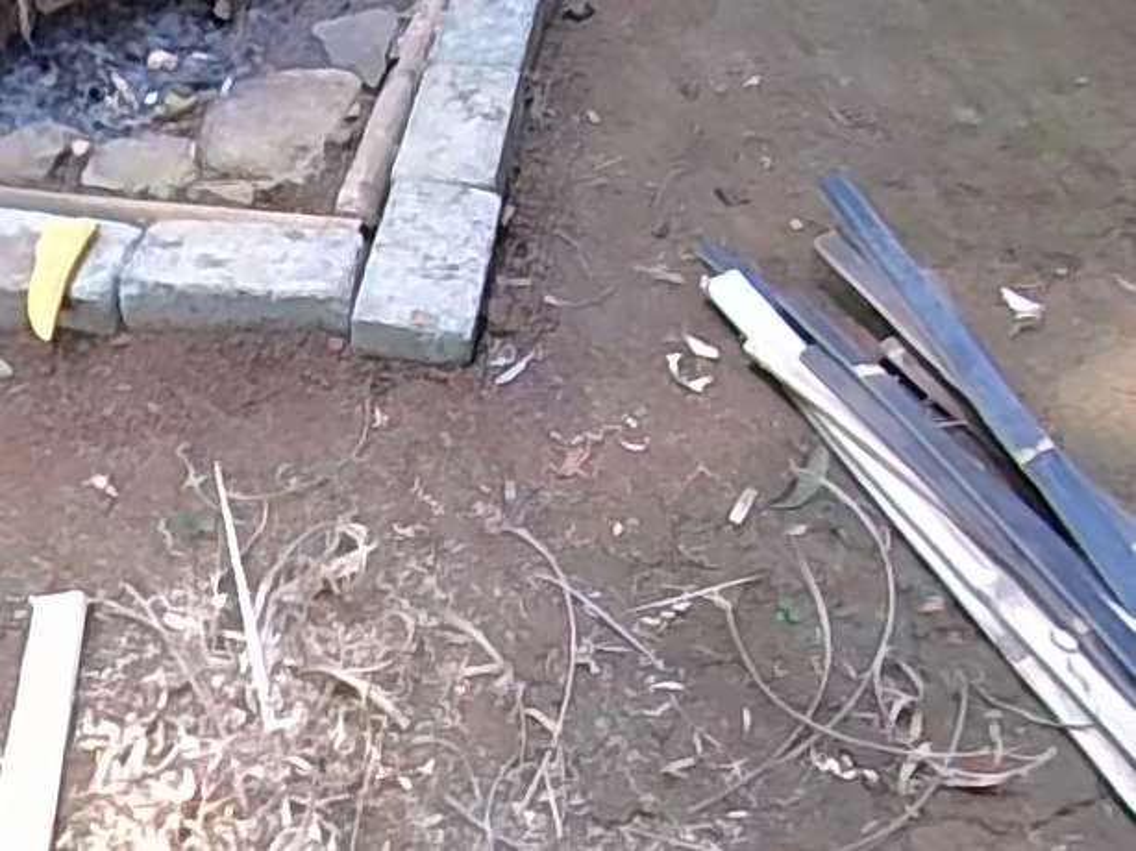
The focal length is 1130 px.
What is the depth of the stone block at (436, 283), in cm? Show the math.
Opposite edges: (443, 183), (407, 360)
True size ≈ 16.9 cm
Apparent size = √((443 - 407)² + (360 - 183)²) = 181 px
Depth = focal length · true size / apparent size = 1130 · 16.9 / 181 = 105.5 cm
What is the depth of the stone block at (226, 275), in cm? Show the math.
Opposite edges: (121, 274), (358, 277)
True size ≈ 21.7 cm
Apparent size = √((358 - 121)² + (277 - 274)²) = 237 px
Depth = focal length · true size / apparent size = 1130 · 21.7 / 237 = 103.5 cm
